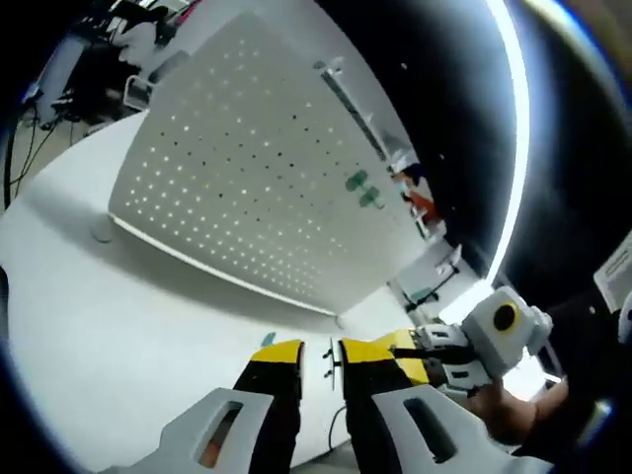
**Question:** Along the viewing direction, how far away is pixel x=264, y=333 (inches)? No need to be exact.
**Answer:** Roughly 15 in

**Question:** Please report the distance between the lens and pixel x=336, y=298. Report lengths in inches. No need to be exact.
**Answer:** Roughly 24 in

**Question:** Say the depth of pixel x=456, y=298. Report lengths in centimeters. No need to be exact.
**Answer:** Roughly 427 cm

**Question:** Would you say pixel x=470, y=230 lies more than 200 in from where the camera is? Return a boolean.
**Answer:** False

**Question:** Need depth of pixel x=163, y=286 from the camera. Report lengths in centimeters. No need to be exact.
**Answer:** Roughly 26 cm

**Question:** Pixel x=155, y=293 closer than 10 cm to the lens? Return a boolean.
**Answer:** False

